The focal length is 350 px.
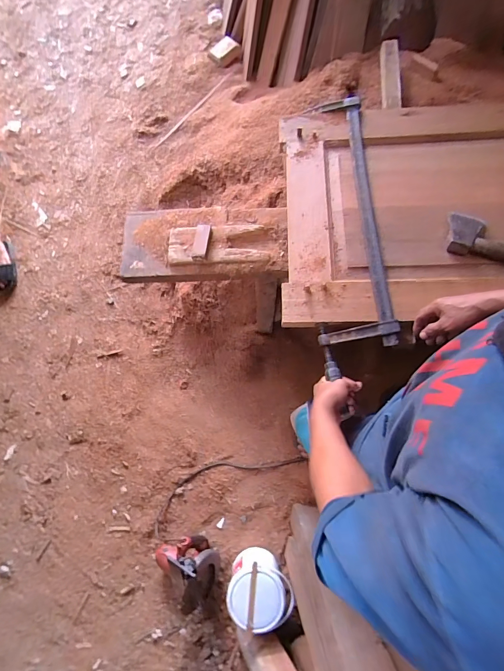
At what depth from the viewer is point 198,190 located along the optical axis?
5.135 ft

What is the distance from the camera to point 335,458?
511 mm

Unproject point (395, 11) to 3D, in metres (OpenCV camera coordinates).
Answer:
(0.494, -1.118, 1.217)

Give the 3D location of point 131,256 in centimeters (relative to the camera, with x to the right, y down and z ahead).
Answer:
(-31.9, -21.0, 93.8)

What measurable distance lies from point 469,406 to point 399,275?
58.8cm

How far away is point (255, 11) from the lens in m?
1.640

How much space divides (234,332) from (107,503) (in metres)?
0.844

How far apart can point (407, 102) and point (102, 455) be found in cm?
165.5

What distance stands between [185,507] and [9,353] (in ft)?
3.406

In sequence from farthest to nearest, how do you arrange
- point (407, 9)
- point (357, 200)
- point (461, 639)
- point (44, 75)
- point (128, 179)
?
point (44, 75) > point (128, 179) > point (407, 9) > point (357, 200) > point (461, 639)

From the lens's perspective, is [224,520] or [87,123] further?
[87,123]

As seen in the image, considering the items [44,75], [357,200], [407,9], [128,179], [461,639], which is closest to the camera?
[461,639]

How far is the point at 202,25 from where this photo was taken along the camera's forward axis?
1.916m

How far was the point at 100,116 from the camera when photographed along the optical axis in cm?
185.7

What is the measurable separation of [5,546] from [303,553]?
1184 mm

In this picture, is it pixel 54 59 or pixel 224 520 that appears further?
pixel 54 59

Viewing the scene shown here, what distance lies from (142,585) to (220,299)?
1.108m

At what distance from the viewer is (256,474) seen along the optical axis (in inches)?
53.93

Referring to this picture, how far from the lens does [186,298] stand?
1.414m

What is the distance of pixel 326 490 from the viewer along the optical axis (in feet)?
1.563

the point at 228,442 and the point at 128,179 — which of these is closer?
the point at 228,442

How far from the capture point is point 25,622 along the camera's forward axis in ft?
4.359

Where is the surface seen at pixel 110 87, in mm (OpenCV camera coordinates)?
(-761, -1338, 1905)
